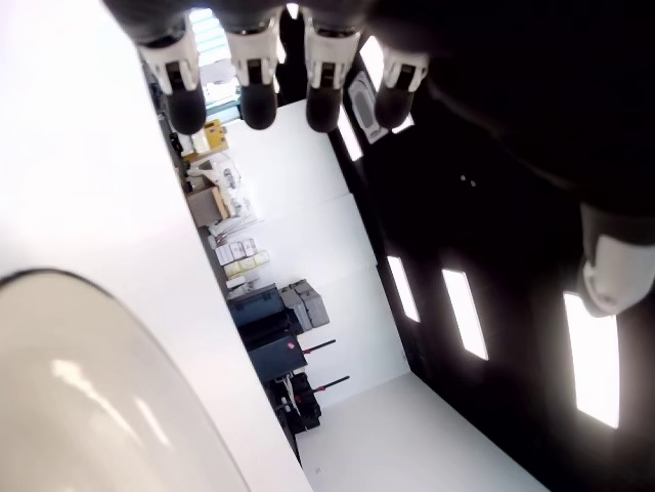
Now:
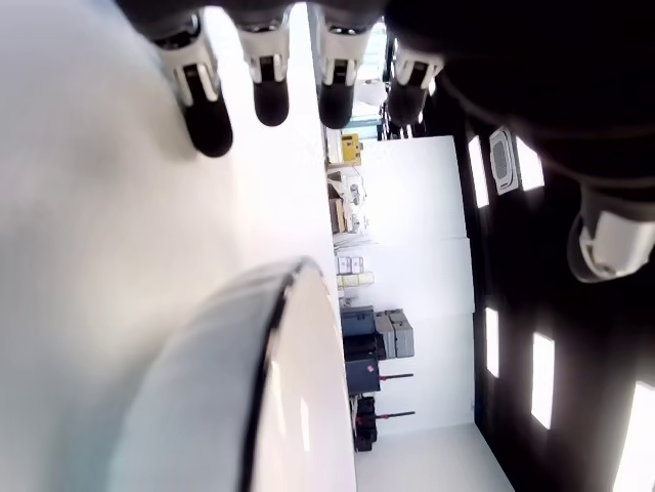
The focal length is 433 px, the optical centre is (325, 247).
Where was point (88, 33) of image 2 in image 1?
out of view
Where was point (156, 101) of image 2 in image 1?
out of view
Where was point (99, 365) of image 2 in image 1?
out of view
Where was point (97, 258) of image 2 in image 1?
out of view
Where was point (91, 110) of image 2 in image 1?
out of view
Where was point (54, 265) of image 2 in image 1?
out of view
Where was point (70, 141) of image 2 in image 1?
out of view
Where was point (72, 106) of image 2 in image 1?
out of view
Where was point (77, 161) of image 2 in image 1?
out of view
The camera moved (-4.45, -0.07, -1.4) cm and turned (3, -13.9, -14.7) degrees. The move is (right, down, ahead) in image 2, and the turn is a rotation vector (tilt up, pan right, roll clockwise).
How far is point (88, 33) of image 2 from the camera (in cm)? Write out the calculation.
In image 1: out of view, so can't triangulate
Depth ≈ 6.6 cm
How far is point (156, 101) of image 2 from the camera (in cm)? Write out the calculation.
In image 1: out of view, so can't triangulate
Depth ≈ 10.0 cm
